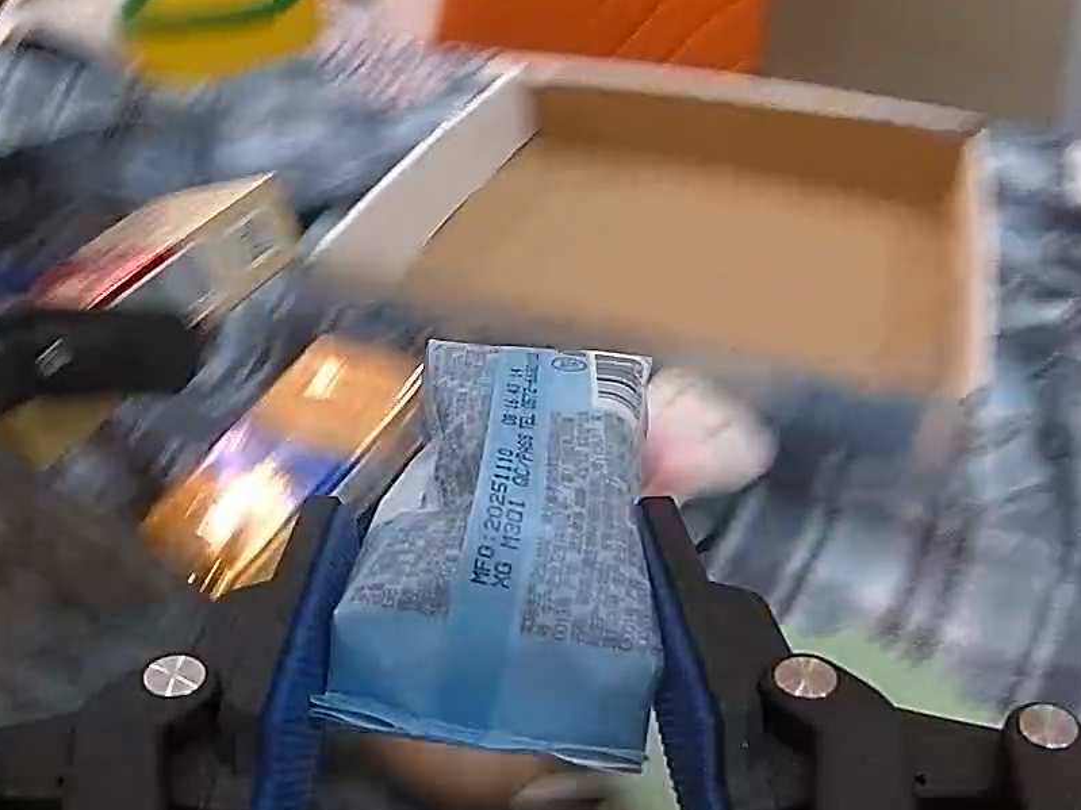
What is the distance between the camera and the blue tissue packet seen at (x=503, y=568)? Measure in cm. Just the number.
9.6
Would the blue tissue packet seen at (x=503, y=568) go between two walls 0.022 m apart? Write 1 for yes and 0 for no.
0
